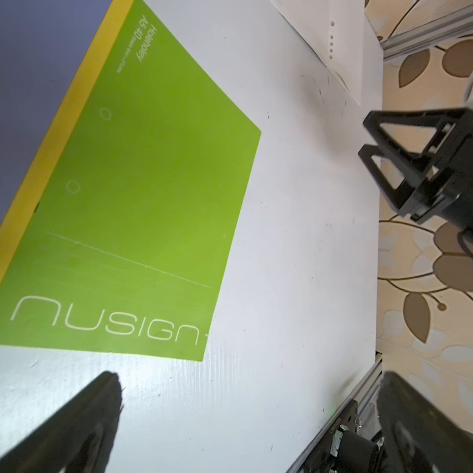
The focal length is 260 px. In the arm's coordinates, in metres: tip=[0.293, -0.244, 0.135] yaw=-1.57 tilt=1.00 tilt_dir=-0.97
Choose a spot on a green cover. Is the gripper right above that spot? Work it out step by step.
Green cover: pixel (113, 280)
Spot straight below the gripper: (105, 323)
Error right in the picture ≈ 0.004 m
Error up in the picture ≈ 0.025 m
Picture right, in the arm's axes = (cos(yaw), sin(yaw)) = (cos(-1.57), sin(-1.57)) = (0.001, -1.000)
Picture up, in the arm's axes = (-sin(yaw), cos(yaw)) = (1.000, 0.001)
Move = error right × picture right + error up × picture up = 0.004 × (0.001, -1.000) + 0.025 × (1.000, 0.001) = (0.025, -0.004) m
Target = tip + move = (0.293, -0.244) + (0.025, -0.004) = (0.318, -0.248) m
Distance to move = √(0.025² + (-0.004)²) = 0.025 m
Lined up (within 0.02 m)? 0.025 ≥ 0.02, so no
